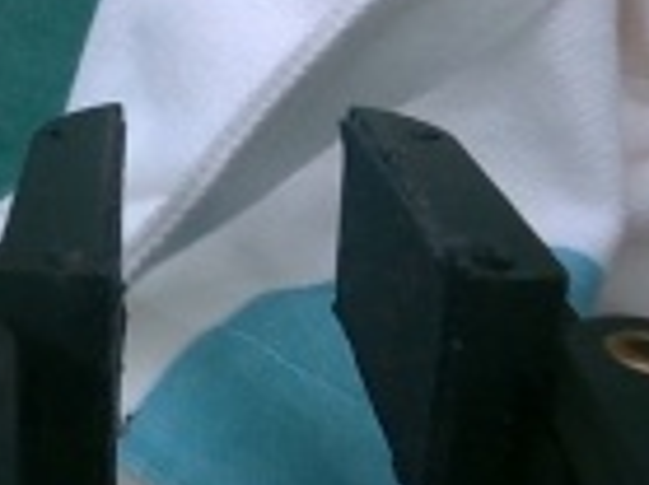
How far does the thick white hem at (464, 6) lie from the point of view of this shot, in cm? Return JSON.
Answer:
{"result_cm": 12.0}
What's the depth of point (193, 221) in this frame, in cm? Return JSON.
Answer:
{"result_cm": 12.0}
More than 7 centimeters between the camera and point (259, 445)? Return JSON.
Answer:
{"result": true}
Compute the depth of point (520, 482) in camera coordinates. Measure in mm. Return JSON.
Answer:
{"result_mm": 83}
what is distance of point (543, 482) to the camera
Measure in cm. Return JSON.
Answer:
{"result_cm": 8.1}
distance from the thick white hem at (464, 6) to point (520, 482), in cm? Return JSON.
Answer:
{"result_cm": 5.9}
